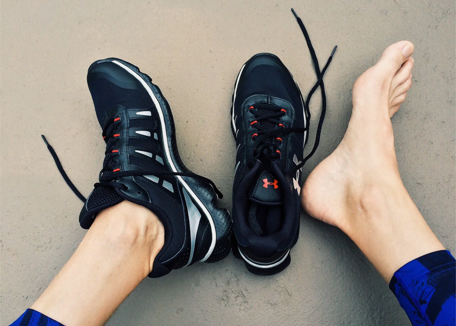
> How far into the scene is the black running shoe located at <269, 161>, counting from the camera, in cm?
Around 45.4 cm
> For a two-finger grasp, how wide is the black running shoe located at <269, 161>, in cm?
Around 8.2 cm
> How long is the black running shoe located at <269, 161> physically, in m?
Around 0.310 m
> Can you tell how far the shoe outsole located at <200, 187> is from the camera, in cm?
Around 46.5 cm
